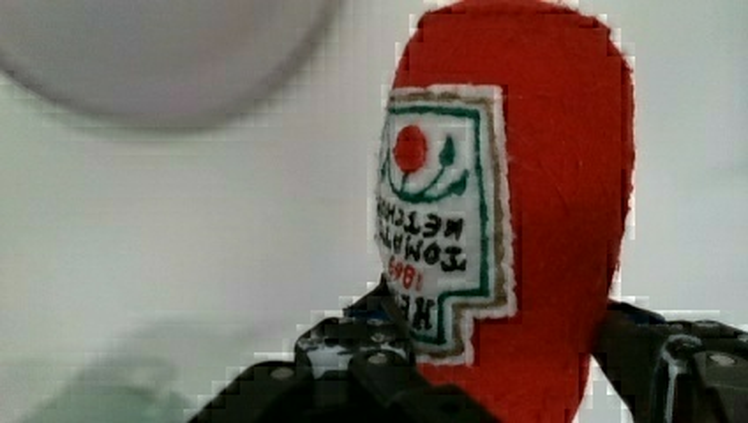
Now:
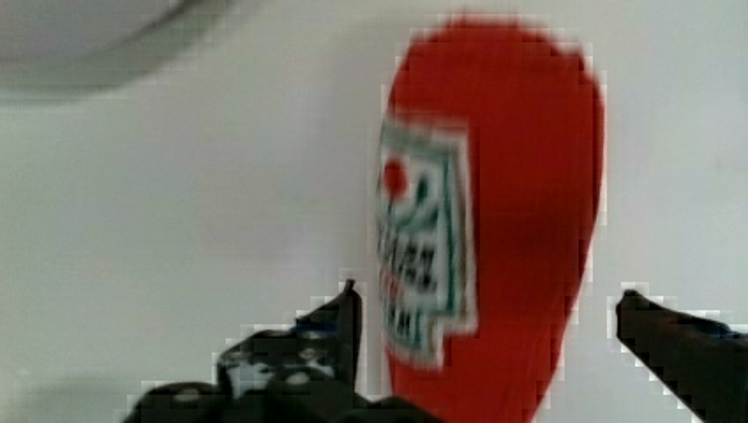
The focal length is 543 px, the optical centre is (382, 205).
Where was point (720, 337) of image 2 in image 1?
on the gripper
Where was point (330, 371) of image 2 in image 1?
on the gripper
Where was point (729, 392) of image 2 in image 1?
on the gripper
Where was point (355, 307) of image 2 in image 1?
on the gripper
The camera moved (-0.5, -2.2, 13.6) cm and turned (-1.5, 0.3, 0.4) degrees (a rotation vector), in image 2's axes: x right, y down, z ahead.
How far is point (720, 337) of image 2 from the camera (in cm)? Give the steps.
In image 1: it moves with the camera, so can't triangulate
Estimated depth ≈ 12.7 cm
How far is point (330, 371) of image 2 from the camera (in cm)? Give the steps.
In image 1: it moves with the camera, so can't triangulate
Estimated depth ≈ 10.6 cm
